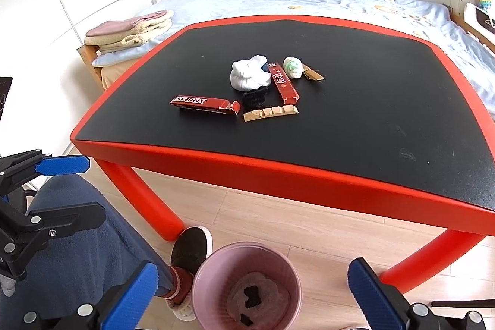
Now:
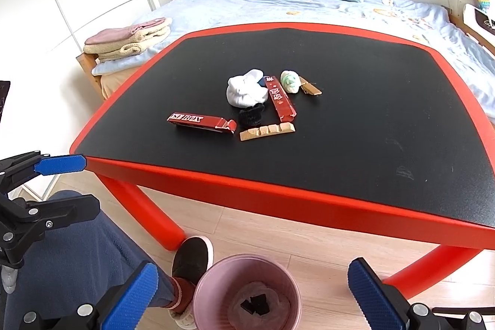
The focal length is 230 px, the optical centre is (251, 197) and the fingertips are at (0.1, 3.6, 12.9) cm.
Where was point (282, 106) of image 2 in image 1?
[286, 90]
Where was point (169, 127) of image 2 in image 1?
[172, 109]
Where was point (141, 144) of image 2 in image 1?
[142, 126]
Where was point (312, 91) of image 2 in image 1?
[315, 76]
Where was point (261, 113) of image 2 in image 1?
[264, 96]
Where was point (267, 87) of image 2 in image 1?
[271, 72]
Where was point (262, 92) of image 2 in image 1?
[265, 76]
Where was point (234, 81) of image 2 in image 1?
[238, 65]
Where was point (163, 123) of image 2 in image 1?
[166, 106]
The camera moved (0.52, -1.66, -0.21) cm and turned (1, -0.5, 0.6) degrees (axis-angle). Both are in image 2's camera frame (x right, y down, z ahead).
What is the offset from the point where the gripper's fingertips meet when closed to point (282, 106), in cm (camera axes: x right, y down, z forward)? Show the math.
In image 1: (286, 90)
Lens distortion: too large to triangulate
Depth by eye ≈ 24.5 cm
Right of the camera ≈ 3.6 cm
Down from the camera ≈ -10.3 cm
Offset = (right, down, depth) - fingertips = (3.6, -10.3, 24.5) - (0.1, 3.6, 12.9) = (3.5, -13.9, 11.6) cm
Is that point where the fingertips would close? no
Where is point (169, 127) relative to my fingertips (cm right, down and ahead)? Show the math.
In image 1: (172, 109)
Lens distortion: too large to triangulate
Depth by eye ≈ 28.6 cm
Right of the camera ≈ -11.1 cm
Down from the camera ≈ -9.5 cm
Offset = (right, down, depth) - fingertips = (-11.1, -9.5, 28.6) - (0.1, 3.6, 12.9) = (-11.2, -13.1, 15.7) cm
Is that point where the fingertips would close? no
